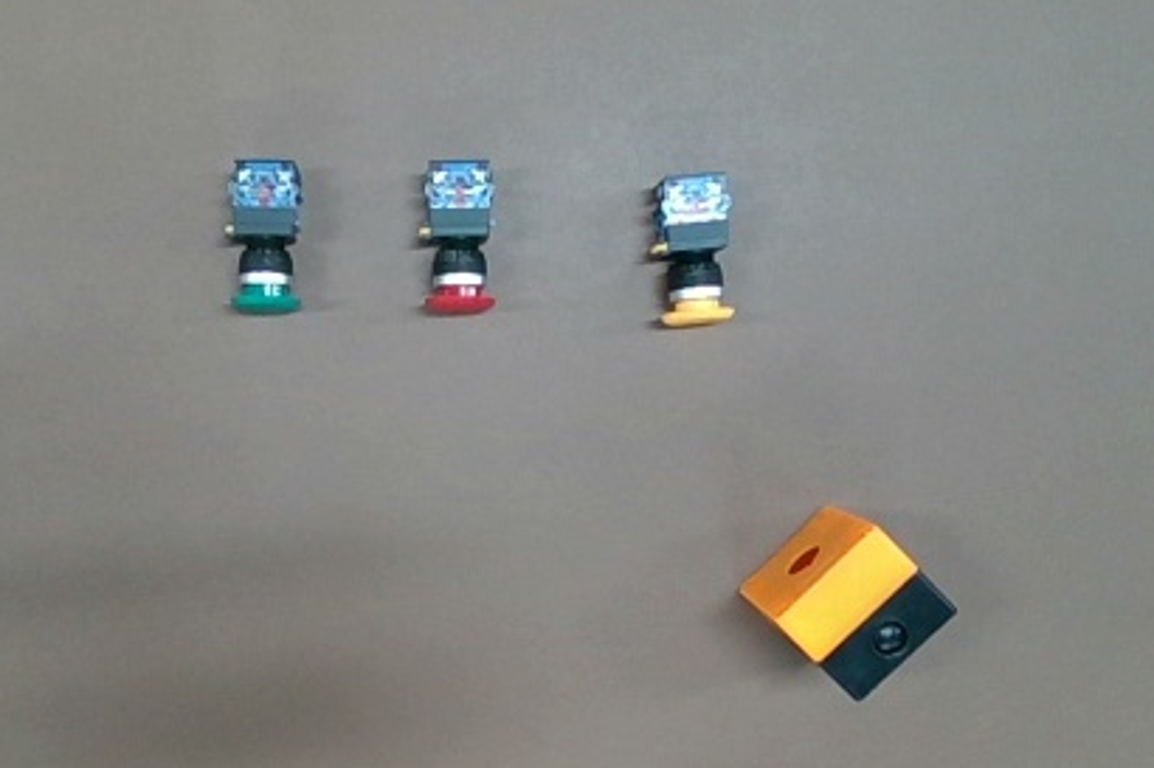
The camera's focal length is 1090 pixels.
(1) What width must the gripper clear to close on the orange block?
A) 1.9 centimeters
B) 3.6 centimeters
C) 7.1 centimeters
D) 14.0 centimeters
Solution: C) 7.1 centimeters
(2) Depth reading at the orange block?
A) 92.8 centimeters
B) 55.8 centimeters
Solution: B) 55.8 centimeters
